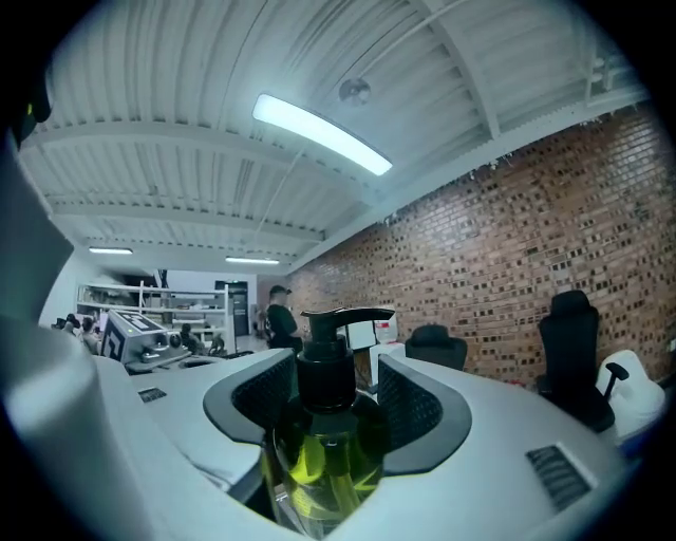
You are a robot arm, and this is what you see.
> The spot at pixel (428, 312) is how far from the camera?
2243 mm
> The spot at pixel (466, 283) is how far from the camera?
1802 mm
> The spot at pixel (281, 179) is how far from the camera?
2795 mm
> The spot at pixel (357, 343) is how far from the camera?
2910 mm
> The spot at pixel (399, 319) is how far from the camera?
2682 mm
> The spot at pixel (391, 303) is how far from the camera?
2866 mm
